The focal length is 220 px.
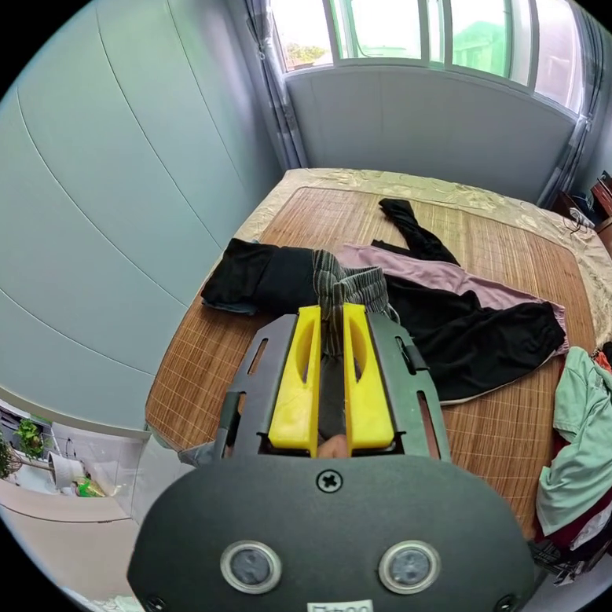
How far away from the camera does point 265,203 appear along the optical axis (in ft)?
4.418

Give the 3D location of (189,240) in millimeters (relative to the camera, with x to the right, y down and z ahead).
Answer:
(-996, -553, 1706)

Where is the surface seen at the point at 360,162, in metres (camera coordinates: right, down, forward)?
(0.529, -1.513, 1.984)

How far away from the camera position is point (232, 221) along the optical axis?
208.3cm

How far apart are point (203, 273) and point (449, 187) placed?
208.2 centimetres

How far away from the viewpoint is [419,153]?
163.2 cm

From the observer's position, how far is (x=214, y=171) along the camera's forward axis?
5.547 ft

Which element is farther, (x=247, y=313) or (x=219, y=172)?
(x=219, y=172)

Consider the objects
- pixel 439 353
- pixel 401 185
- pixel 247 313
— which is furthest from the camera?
pixel 401 185

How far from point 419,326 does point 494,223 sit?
2.871 ft

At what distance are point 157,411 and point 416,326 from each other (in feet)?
3.846

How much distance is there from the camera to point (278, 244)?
1129mm

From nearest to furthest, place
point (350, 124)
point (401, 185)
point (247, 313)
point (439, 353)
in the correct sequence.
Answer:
point (439, 353) → point (247, 313) → point (401, 185) → point (350, 124)

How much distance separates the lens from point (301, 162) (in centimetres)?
216.1

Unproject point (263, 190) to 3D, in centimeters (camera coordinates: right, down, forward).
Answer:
(-50.8, -131.6, 232.6)

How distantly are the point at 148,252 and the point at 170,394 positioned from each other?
1.098 metres

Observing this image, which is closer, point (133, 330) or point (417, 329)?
point (417, 329)

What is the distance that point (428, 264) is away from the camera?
2.728 ft

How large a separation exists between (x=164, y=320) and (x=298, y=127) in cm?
227.7

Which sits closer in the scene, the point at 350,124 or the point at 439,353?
the point at 439,353

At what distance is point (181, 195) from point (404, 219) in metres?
1.640

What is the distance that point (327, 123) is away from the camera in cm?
177.3

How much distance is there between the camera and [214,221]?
188.3 cm
